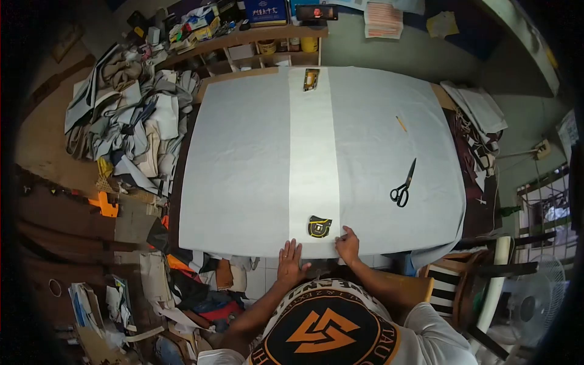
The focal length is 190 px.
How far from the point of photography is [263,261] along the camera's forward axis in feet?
4.704

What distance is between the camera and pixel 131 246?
0.818 m

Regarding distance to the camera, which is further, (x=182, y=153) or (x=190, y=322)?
(x=190, y=322)

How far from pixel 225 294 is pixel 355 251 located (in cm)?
116.3

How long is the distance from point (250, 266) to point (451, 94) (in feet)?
6.569

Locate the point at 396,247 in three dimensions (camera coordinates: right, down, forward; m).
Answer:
(0.409, 0.251, 0.680)

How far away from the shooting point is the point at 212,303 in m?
1.099

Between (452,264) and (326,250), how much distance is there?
725mm

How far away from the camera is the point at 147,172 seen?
654 mm

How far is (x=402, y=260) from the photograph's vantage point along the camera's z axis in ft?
3.234

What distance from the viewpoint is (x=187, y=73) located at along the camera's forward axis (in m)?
0.834

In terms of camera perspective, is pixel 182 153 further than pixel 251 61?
No

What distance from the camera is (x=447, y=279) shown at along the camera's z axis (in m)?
0.645

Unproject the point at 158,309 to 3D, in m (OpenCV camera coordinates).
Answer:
(-1.013, 0.871, 0.829)

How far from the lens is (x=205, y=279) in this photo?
107.4 cm

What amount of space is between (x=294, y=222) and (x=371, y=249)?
33.0 cm

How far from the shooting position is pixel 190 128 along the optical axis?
855mm

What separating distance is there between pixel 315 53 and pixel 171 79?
2.638ft

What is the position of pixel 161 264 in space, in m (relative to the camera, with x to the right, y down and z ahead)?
(-0.934, 0.516, 0.929)

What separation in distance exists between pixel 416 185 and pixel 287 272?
0.646m
